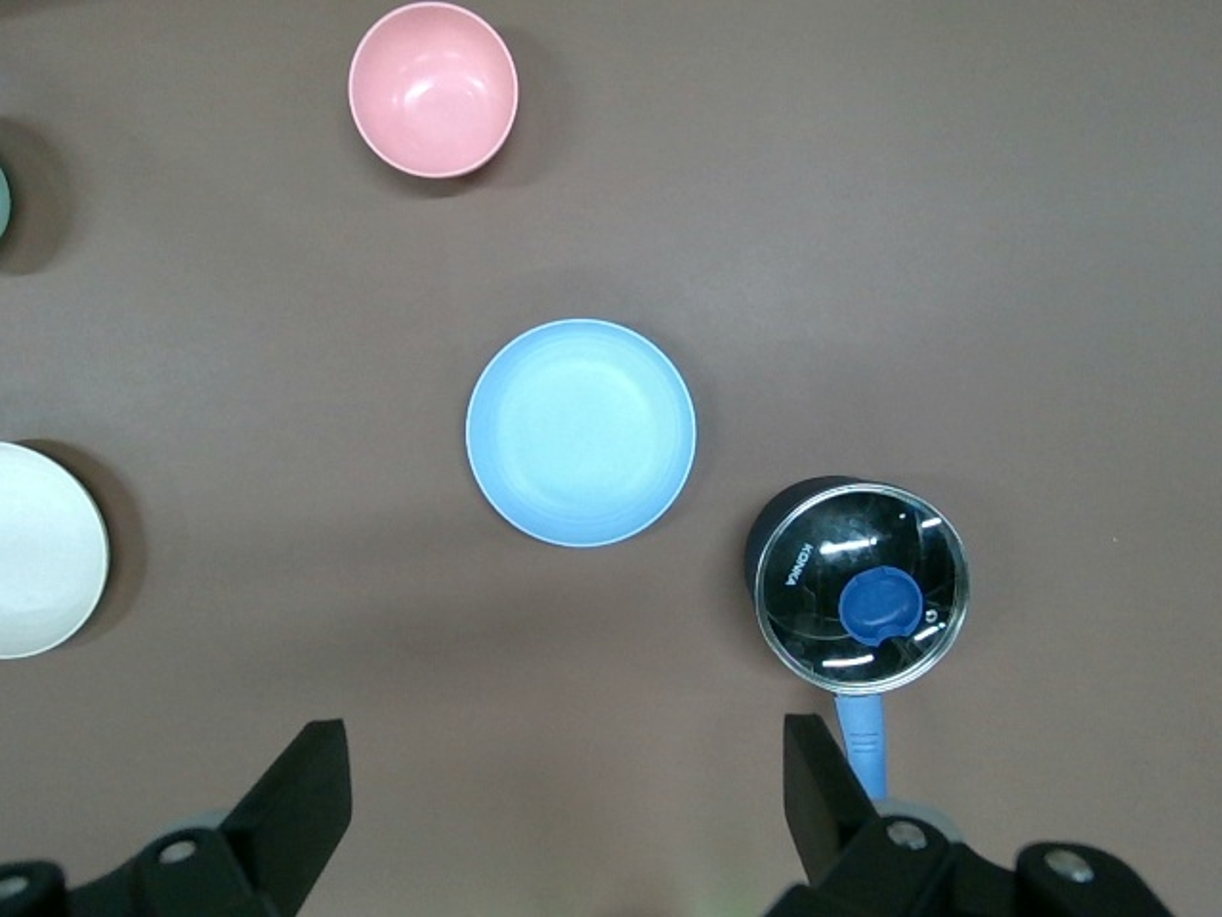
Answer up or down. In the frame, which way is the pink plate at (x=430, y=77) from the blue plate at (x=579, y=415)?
Up
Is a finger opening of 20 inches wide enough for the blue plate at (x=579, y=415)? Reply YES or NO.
YES
